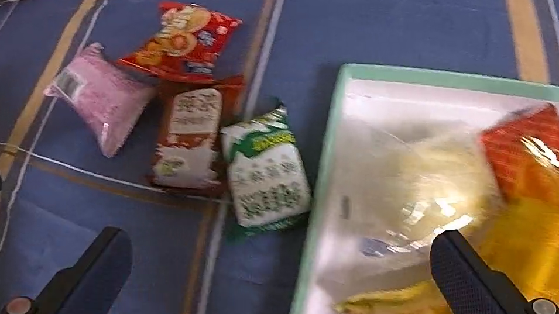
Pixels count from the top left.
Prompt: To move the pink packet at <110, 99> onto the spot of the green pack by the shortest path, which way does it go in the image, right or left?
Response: right

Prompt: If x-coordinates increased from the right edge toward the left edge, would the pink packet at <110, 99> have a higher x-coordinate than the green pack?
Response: yes

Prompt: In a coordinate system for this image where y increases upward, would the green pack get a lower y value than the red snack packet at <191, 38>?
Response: yes

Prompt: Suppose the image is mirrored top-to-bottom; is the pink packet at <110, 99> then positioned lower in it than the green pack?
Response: yes

